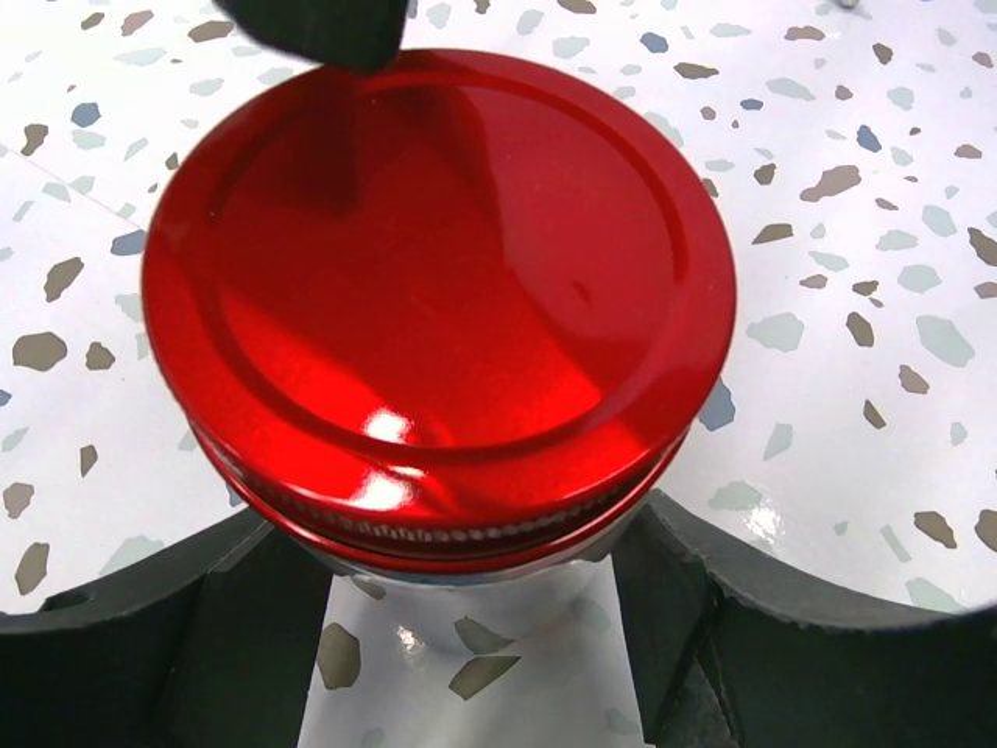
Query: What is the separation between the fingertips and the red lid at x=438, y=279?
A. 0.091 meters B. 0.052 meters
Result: A
